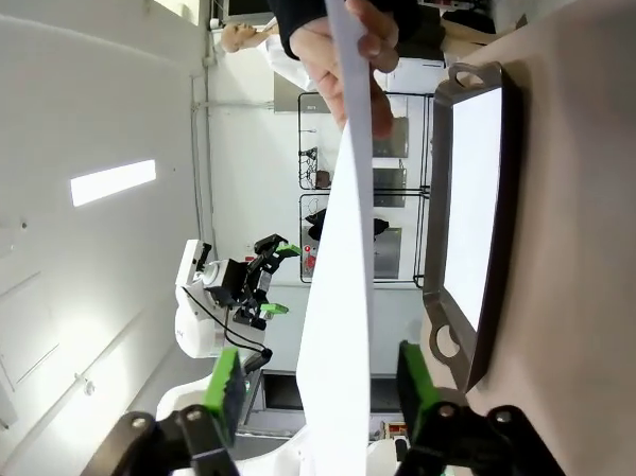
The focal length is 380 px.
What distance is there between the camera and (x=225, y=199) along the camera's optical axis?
4.509 metres

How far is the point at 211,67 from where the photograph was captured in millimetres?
4102

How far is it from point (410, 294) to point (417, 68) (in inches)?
103.93

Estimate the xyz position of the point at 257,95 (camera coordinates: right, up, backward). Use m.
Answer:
(-0.690, 1.628, -4.147)

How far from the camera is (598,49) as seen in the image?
0.633 feet

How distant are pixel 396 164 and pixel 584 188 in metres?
4.075

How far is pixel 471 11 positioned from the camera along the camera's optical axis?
226.4 cm

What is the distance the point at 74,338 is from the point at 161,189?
1.709 metres

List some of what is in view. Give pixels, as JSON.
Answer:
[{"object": "sheet", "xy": [341, 329]}]

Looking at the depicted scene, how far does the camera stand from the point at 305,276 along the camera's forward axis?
15.671ft

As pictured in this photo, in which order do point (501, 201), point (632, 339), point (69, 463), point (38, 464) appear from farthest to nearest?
1. point (69, 463)
2. point (38, 464)
3. point (501, 201)
4. point (632, 339)

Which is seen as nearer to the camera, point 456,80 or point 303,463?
point 456,80

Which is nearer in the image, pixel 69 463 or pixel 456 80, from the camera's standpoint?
pixel 456 80

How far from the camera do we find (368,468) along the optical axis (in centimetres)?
68.4

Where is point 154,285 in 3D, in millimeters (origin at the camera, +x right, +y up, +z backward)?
(-1463, -424, -3203)

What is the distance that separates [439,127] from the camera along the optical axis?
1.940 ft

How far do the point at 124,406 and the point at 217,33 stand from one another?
402.2 centimetres

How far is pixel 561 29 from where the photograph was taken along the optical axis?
236 mm
